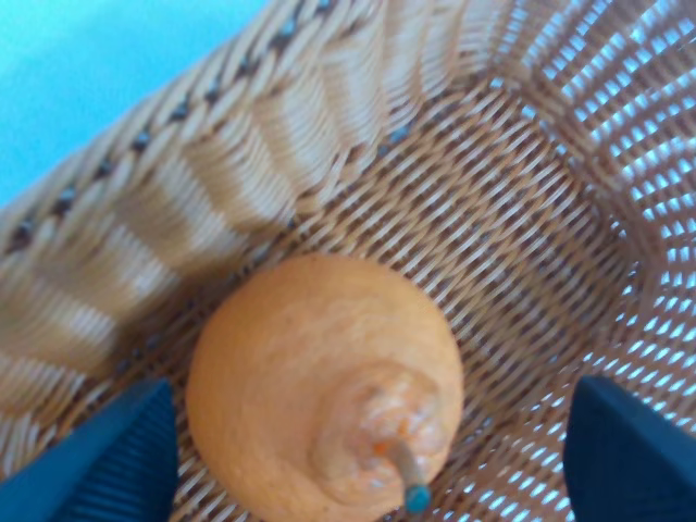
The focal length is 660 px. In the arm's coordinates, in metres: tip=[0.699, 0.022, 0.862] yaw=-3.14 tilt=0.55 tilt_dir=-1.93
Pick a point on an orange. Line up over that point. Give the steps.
Orange: pixel (324, 383)
Where the gripper would land: (338, 407)
Error right in the picture ≈ -0.002 m
Error up in the picture ≈ 0.005 m
Picture right, in the arm's axes = (cos(yaw), sin(yaw)) = (cos(-3.14), sin(-3.14)) = (-1.000, -0.002)
Picture up, in the arm's axes = (-sin(yaw), cos(yaw)) = (0.002, -1.000)
Move = error right × picture right + error up × picture up = -0.002 × (-1.000, -0.002) + 0.005 × (0.002, -1.000) = (0.002, -0.005) m
Goal = tip + move = (0.699, 0.022) + (0.002, -0.005) = (0.701, 0.017) m
Length of the move = √(0.002² + (-0.005)²) = 0.005 m
Lined up before the move (within 0.02 m)? 0.005 < 0.02, so yes
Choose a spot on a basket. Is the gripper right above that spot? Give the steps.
Basket: pixel (327, 121)
Where the gripper would land: (338, 407)
Error right in the picture ≈ 0.004 m
Error up in the picture ≈ 0.080 m
Picture right, in the arm's axes = (cos(yaw), sin(yaw)) = (cos(-3.14), sin(-3.14)) = (-1.000, -0.002)
Picture up, in the arm's axes = (-sin(yaw), cos(yaw)) = (0.002, -1.000)
Move = error right × picture right + error up × picture up = 0.004 × (-1.000, -0.002) + 0.080 × (0.002, -1.000) = (-0.004, -0.080) m
Goal = tip + move = (0.699, 0.022) + (-0.004, -0.080) = (0.695, -0.058) m
Length of the move = √((-0.004)² + (-0.080)²) = 0.080 m
Lined up (within 0.02 m)? 0.080 ≥ 0.02, so no
